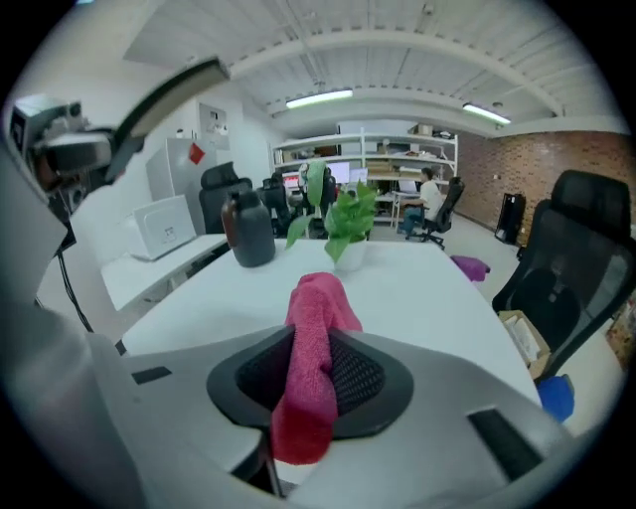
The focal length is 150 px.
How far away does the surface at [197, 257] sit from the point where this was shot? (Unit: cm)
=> The camera is 54.1 cm from the surface at [197, 257].
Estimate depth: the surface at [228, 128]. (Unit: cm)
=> 153.0 cm.
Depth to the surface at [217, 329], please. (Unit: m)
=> Looks like 0.240 m.
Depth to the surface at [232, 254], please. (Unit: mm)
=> About 549 mm.
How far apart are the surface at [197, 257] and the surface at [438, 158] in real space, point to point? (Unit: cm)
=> Looks like 389.5 cm.
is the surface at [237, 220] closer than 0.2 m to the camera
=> No
